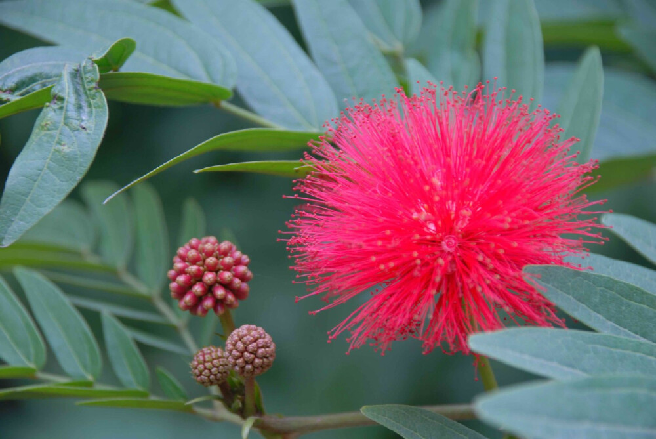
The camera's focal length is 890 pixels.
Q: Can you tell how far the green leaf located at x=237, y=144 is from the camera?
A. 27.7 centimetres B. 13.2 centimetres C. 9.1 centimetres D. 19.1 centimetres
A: D. 19.1 centimetres
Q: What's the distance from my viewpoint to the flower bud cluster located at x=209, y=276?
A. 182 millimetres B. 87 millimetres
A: A. 182 millimetres
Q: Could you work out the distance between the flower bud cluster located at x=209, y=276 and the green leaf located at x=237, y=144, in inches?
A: 1.2 inches
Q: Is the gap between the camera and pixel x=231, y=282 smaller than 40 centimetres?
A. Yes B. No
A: A. Yes
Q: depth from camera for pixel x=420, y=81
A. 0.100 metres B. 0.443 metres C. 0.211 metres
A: C. 0.211 metres
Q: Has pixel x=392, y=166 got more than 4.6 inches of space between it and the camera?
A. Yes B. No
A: A. Yes
